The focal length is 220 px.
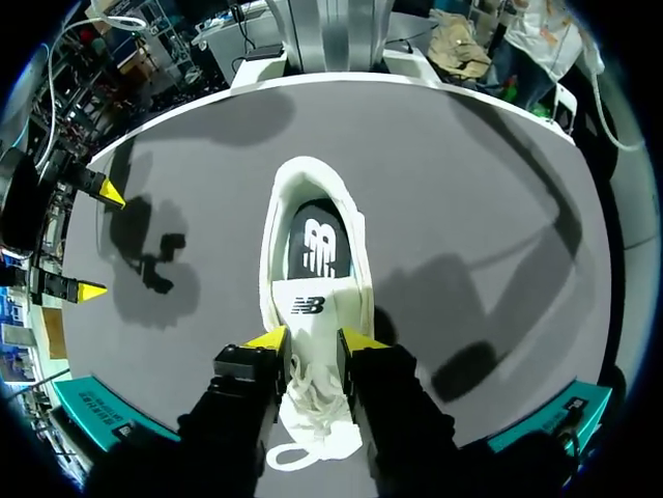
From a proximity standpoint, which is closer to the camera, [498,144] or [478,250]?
[478,250]

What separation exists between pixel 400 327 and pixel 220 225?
0.251 metres

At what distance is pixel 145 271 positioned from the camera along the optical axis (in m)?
0.257

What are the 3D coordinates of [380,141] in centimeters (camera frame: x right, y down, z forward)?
(7.8, -14.7, 27.1)

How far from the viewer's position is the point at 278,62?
0.639 m

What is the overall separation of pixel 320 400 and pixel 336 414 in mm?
18

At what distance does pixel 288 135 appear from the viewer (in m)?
0.284

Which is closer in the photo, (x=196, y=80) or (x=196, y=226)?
(x=196, y=226)

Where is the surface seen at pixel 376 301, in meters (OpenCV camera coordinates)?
(0.057, 0.057, 0.229)

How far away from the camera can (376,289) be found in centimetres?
23.2

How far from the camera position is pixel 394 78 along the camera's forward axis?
0.310m

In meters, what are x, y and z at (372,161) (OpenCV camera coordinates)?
(0.062, -0.113, 0.265)

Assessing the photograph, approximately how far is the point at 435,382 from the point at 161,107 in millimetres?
2601

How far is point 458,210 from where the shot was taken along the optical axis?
0.798 feet

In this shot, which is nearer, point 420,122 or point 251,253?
point 251,253

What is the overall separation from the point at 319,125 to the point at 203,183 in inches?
7.49

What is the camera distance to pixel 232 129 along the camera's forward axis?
29.8 cm

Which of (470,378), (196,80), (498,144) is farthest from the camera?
(196,80)

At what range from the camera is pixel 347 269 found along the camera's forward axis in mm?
193

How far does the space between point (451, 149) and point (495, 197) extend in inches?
3.83

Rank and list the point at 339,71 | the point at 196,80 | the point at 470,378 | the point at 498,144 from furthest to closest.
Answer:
the point at 196,80 → the point at 339,71 → the point at 498,144 → the point at 470,378

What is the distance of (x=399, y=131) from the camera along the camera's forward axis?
27.4cm

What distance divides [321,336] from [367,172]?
0.685 ft
